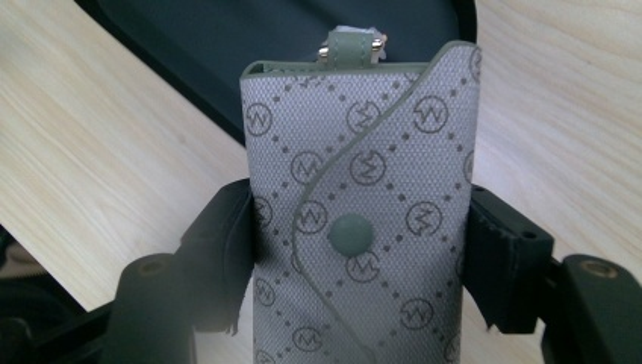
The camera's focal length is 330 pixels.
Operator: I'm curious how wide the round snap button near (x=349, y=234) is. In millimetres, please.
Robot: The round snap button near (x=349, y=234): about 10 mm.
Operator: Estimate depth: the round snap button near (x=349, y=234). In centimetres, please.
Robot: The round snap button near (x=349, y=234) sits about 7.8 cm away.
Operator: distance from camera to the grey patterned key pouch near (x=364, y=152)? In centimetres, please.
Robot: Looks like 7.5 cm.
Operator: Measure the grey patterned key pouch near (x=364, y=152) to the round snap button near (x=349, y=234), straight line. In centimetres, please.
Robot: Approximately 2.0 cm.
